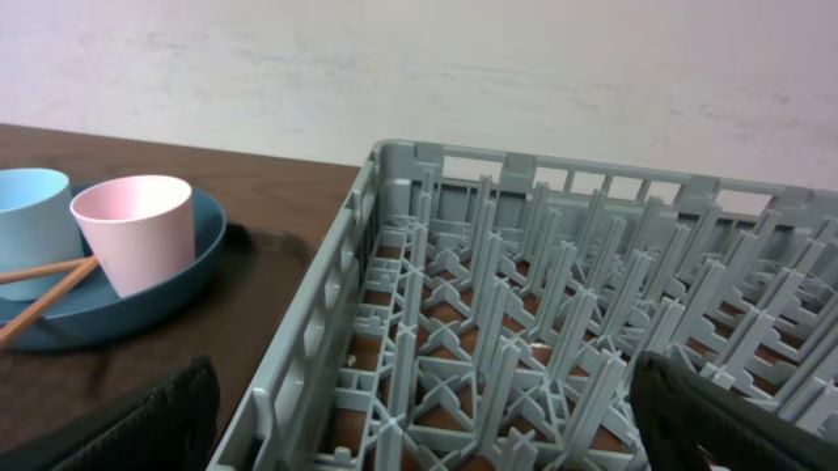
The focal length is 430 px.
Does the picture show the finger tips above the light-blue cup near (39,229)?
No.
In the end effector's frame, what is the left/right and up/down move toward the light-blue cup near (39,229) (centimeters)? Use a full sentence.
In the gripper's own frame, pointing the fingers straight at the light-blue cup near (39,229) calls for a shift of 26.5 centimeters left and 4.9 centimeters down.
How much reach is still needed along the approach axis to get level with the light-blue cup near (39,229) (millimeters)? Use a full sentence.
The fingertips would draw level with the light-blue cup near (39,229) after a forward move of 196 millimeters.
